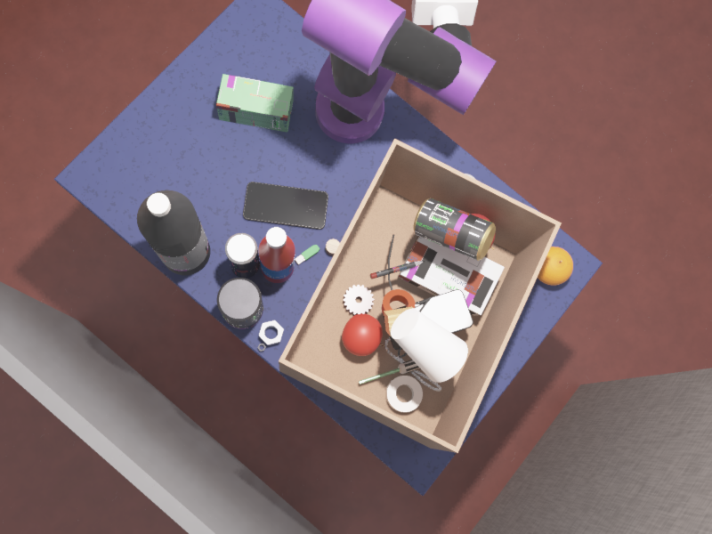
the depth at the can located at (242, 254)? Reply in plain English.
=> It's 125 cm away.
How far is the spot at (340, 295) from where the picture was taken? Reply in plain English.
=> I'd estimate 138 cm.
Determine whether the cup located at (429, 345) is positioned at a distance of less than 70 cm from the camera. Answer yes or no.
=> No.
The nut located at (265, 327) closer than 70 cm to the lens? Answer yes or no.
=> No.
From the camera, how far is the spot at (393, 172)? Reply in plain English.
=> Around 134 cm.
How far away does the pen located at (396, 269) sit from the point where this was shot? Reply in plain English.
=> Somewhere near 132 cm.
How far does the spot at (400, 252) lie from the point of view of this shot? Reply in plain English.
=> The depth is 141 cm.
